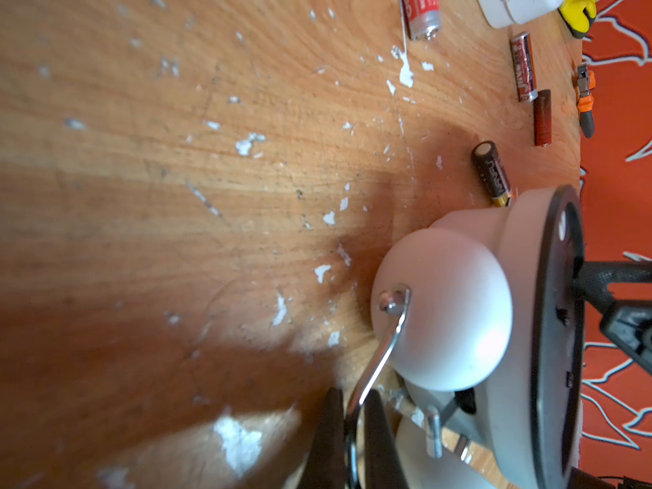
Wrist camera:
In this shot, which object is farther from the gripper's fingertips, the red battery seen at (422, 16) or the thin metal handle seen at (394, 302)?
the red battery
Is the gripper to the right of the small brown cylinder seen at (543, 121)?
no
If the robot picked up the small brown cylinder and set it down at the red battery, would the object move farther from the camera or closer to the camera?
closer
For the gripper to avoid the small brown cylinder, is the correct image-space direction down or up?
down
